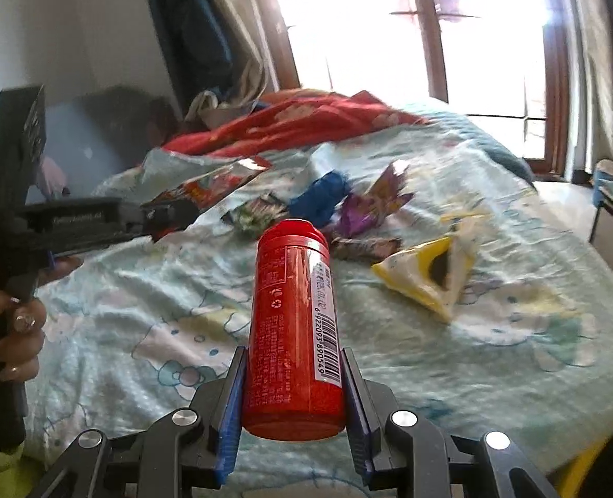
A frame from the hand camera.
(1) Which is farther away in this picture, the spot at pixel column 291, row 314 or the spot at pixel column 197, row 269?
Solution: spot at pixel column 197, row 269
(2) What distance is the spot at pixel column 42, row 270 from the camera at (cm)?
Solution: 14.2
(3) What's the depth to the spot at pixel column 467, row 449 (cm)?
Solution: 6.6
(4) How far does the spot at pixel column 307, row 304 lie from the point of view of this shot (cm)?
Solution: 11.5
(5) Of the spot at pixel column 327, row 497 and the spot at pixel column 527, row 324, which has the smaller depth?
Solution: spot at pixel column 327, row 497
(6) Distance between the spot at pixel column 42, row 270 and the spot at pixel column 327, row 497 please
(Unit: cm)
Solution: 20.5
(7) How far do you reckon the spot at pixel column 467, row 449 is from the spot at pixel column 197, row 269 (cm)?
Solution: 29.3
